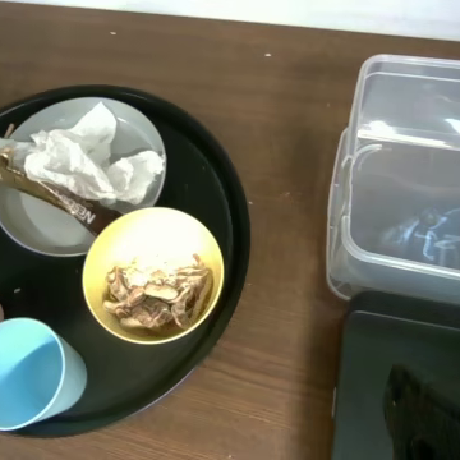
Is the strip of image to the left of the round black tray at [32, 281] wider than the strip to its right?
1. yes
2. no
2

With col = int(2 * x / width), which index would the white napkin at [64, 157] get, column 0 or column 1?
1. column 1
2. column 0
2

